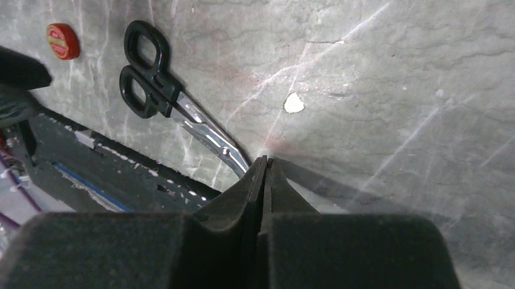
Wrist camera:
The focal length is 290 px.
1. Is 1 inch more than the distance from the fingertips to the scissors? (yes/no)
No
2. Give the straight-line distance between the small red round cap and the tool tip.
6.9 inches in a straight line.
